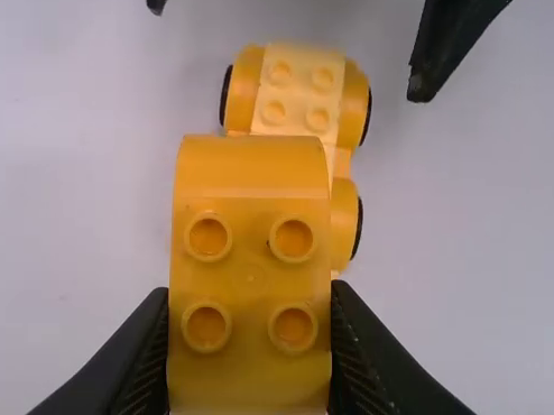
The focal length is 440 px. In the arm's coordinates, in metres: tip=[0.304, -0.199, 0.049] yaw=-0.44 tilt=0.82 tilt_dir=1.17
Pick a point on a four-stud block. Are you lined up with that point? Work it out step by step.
Four-stud block: pixel (250, 269)
Where the gripper would land if lowered vertically: (250, 308)
Error right in the picture ≈ 0.001 m
Error up in the picture ≈ 0.006 m
Picture right, in the arm's axes = (cos(yaw), sin(yaw)) = (cos(-0.44), sin(-0.44)) = (0.905, -0.426)
Picture up, in the arm's axes = (-sin(yaw), cos(yaw)) = (0.426, 0.905)
Move = error right * picture right + error up * picture up = 0.001 * (0.905, -0.426) + 0.006 * (0.426, 0.905) = (0.003, 0.005) m
Goal = tip + move = (0.304, -0.199) + (0.003, 0.005) = (0.307, -0.194) m
Distance to move = sqrt(0.003^2 + 0.005^2) = 0.006 m
Lined up (within 0.02 m)? 0.006 < 0.02, so yes
